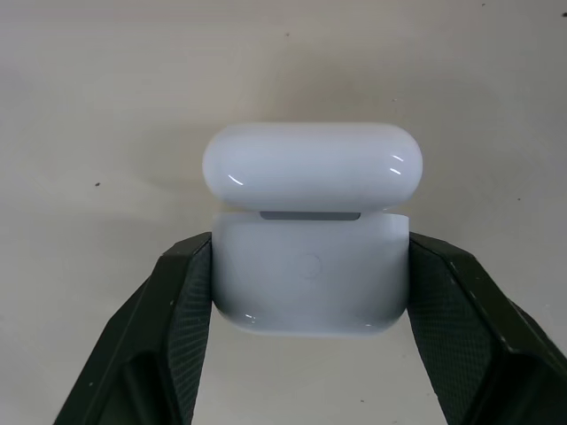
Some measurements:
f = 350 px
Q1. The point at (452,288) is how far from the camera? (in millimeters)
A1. The camera is 68 mm from the point at (452,288).

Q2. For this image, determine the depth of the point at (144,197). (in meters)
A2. Estimated at 0.123 m.

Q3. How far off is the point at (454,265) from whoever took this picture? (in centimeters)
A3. Somewhere near 7.0 cm.

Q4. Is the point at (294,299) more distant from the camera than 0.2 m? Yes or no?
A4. no

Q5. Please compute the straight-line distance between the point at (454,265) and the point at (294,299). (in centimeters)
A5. Just about 3.6 cm.

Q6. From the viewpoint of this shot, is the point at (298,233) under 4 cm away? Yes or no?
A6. no

